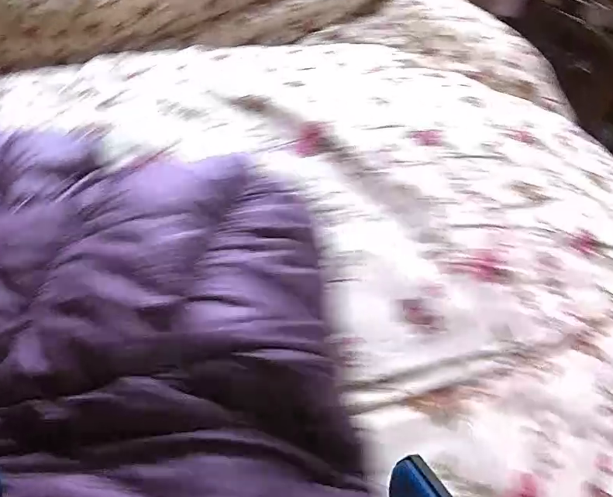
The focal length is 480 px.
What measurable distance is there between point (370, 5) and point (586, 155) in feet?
1.962

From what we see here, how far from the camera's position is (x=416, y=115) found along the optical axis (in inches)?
12.60

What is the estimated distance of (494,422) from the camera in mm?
150

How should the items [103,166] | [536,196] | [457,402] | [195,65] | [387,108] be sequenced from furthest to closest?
[195,65], [387,108], [536,196], [103,166], [457,402]

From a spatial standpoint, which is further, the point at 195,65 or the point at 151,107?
the point at 195,65

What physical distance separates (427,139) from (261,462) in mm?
242

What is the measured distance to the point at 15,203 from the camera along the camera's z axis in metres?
0.159

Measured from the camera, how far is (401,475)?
0.331ft

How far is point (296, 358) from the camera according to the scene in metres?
0.112

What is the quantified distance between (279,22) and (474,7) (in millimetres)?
339

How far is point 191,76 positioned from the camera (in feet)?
1.510

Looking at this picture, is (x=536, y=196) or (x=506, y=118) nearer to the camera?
(x=536, y=196)

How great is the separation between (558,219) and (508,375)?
0.133 meters

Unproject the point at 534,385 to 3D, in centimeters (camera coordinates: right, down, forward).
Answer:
(9.0, 4.7, 16.5)

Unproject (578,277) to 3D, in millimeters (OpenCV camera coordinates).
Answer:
(142, 8, 219)

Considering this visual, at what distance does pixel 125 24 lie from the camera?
2.172 feet

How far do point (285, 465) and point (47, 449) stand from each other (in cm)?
6.0

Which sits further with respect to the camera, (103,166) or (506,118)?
(506,118)

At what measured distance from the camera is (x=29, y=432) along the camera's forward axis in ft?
0.320

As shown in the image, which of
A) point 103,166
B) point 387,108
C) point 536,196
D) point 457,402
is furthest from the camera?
point 387,108

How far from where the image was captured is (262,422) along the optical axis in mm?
108

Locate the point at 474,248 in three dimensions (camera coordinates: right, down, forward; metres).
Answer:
(0.080, -0.003, 0.218)

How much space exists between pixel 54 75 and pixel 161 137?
0.302 metres
